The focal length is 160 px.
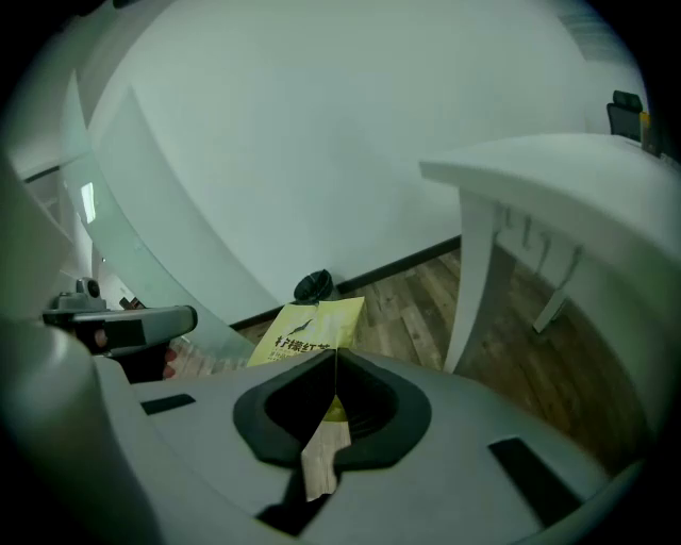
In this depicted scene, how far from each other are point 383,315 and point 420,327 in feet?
0.725

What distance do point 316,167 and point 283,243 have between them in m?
0.464

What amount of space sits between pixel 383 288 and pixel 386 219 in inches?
17.52

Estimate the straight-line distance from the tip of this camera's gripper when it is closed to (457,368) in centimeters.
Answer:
48.8

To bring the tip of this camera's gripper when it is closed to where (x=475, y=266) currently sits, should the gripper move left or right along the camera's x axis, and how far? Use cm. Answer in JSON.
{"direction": "right", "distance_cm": 17.2}

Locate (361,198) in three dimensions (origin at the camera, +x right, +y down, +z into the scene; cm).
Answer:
(12.2, -37.7, 80.3)

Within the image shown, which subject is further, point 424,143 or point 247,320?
point 247,320

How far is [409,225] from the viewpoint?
894 mm

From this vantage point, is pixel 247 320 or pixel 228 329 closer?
pixel 228 329

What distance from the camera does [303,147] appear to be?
648mm

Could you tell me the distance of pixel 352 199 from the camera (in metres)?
0.804

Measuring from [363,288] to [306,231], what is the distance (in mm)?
549

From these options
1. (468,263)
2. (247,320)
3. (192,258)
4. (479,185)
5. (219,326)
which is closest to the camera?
(479,185)

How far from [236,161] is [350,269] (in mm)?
918

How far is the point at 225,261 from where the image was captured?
975mm

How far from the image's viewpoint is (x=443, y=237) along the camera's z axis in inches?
37.31

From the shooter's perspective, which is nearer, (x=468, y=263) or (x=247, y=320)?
(x=468, y=263)

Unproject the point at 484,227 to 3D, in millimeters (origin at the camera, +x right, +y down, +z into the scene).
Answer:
(139, -40, 118)

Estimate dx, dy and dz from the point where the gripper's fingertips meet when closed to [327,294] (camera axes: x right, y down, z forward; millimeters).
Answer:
(-52, 79, 746)

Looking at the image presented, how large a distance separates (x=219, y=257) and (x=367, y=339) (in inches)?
42.64

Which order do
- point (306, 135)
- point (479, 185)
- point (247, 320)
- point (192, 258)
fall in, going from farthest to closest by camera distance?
point (247, 320) > point (192, 258) > point (306, 135) > point (479, 185)

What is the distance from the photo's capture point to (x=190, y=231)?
83.1cm

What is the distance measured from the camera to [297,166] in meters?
0.699

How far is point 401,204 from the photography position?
2.704 feet

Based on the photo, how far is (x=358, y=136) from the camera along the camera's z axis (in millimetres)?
629

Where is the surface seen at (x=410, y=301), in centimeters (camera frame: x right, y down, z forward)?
(41.8, 18.6, 87.6)

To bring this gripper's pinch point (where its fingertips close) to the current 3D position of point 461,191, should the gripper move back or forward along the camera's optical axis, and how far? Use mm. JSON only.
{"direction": "forward", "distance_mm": 22}
